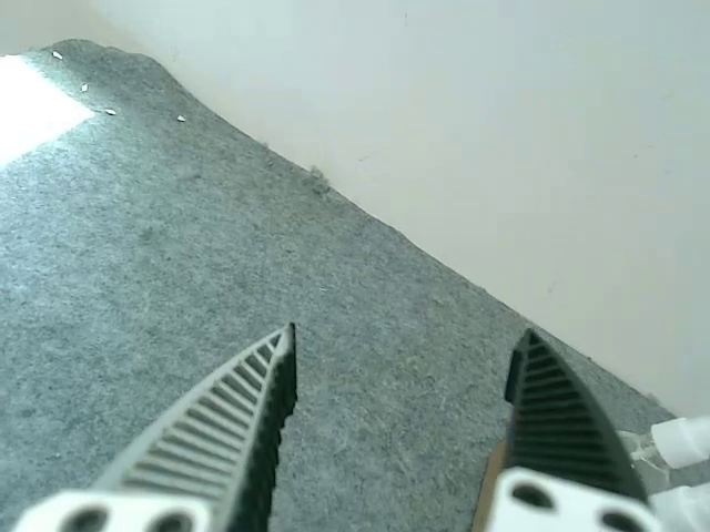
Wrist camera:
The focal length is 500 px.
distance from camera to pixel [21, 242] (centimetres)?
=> 30.3 cm
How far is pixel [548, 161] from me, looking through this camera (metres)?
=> 0.435 m
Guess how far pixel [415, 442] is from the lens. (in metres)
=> 0.311 m
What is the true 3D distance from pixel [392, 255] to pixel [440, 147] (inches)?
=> 4.6 in
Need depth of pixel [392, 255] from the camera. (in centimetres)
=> 44.0 cm
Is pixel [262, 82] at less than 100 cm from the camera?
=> Yes
